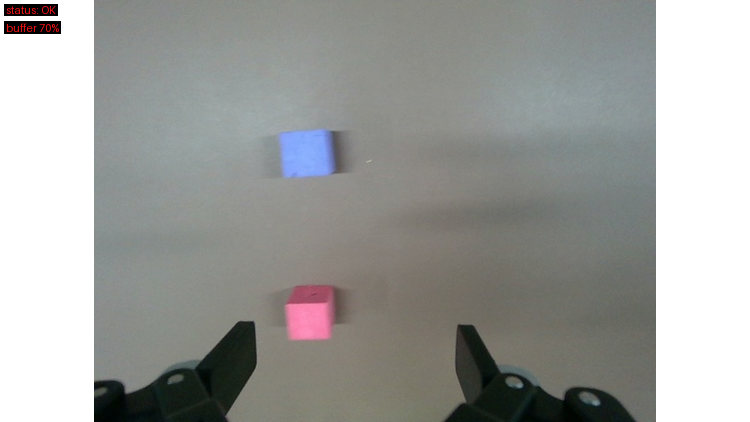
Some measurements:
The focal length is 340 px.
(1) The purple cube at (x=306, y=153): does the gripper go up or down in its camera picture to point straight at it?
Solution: up
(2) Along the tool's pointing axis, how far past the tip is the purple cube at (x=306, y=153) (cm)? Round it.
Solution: roughly 29 centimeters
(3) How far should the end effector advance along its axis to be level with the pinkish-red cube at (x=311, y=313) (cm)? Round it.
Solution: roughly 32 centimeters
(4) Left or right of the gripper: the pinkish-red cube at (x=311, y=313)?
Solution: left
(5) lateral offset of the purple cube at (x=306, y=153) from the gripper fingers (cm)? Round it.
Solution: 8 centimeters left
